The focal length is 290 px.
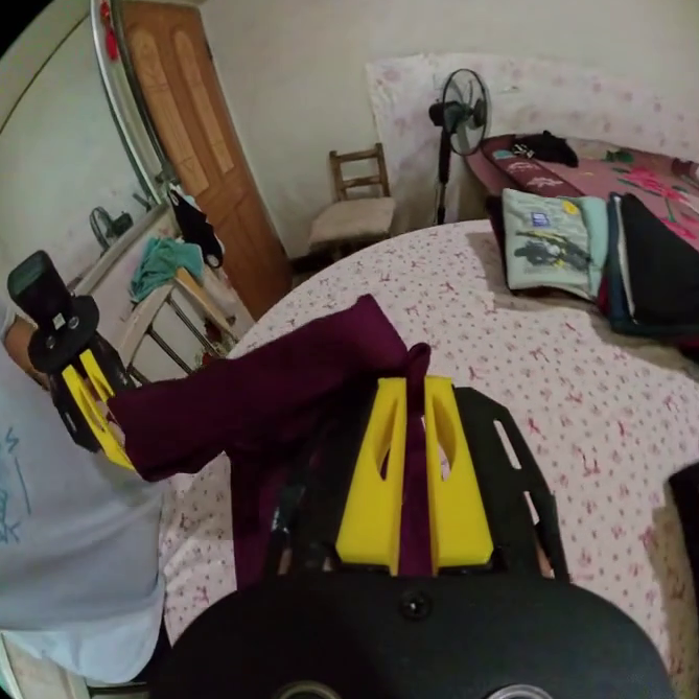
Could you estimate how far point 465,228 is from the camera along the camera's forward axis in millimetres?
727

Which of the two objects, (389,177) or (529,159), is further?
(389,177)

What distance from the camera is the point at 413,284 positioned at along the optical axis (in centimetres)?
61.6

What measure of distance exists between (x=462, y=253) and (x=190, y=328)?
898 millimetres

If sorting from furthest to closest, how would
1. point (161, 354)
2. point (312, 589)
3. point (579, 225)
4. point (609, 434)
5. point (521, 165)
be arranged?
point (521, 165), point (161, 354), point (579, 225), point (609, 434), point (312, 589)

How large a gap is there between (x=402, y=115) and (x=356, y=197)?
604 mm

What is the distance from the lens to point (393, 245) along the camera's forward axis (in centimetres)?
74.7

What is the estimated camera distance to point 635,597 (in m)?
0.15

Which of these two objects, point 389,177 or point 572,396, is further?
point 389,177

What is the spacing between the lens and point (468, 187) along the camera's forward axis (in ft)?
5.44

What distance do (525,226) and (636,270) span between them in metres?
0.23

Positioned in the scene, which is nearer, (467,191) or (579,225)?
(579,225)

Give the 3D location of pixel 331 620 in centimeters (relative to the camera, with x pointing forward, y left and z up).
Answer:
(3.9, 0.6, -4.8)

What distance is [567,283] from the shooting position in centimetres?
42.2

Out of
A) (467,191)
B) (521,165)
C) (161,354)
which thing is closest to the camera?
(161,354)

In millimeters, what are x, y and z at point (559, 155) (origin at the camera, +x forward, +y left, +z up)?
(1171, -1101, 1155)

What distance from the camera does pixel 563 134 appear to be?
3.987ft

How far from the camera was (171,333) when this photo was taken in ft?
2.92

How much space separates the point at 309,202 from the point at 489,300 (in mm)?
1740

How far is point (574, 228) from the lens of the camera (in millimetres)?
442

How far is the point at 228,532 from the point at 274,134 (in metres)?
2.01

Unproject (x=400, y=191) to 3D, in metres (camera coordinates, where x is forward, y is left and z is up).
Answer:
(1.772, -0.295, 1.044)

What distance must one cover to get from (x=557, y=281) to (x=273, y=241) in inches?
79.29
